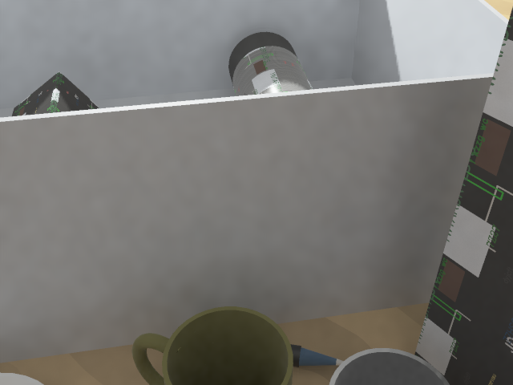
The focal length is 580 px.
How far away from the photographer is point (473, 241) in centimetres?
35.7

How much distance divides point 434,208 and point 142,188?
0.216 m

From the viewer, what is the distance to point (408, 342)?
1.572ft

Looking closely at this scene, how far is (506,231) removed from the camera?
334 mm

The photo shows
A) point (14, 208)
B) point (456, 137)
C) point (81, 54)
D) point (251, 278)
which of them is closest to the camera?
point (14, 208)

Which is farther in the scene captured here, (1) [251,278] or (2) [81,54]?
(2) [81,54]

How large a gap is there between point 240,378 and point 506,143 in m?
0.253

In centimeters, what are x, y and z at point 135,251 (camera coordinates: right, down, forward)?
(-8.6, 4.2, 41.4)

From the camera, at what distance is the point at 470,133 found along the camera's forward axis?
39.8 cm

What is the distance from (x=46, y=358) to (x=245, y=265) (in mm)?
180

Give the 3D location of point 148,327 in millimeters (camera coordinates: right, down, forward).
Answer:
(-86, 108, 469)

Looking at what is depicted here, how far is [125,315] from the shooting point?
0.455 meters

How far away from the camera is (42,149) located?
34.9 cm

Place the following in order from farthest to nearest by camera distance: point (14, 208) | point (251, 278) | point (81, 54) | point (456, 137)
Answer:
point (81, 54)
point (251, 278)
point (456, 137)
point (14, 208)

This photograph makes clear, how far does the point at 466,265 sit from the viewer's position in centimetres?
37.0

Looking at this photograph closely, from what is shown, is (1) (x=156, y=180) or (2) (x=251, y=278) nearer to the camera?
(1) (x=156, y=180)

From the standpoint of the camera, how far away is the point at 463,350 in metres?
0.405

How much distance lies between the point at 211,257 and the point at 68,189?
0.381 feet

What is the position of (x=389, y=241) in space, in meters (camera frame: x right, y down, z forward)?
(0.103, 0.038, 0.452)

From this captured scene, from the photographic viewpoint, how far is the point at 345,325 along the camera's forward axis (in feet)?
1.617

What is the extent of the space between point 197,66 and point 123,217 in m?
0.415

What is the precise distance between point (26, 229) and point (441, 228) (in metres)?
0.303

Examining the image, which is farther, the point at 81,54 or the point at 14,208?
the point at 81,54
